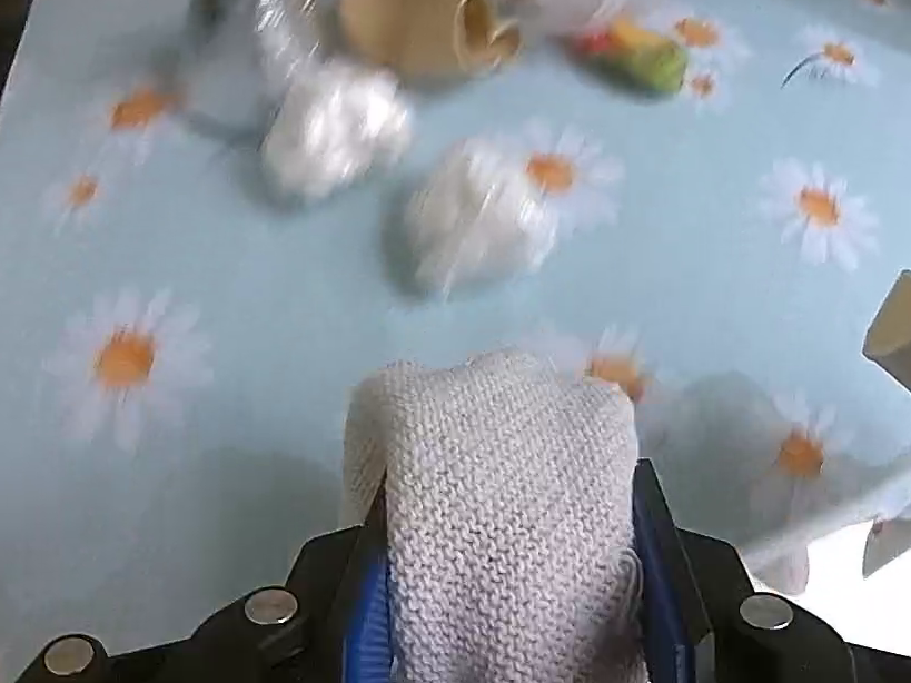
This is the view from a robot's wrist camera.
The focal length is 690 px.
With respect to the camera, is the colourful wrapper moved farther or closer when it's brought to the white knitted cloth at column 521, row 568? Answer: closer
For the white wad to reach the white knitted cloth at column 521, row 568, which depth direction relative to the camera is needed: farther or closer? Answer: closer
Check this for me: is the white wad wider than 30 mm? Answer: yes
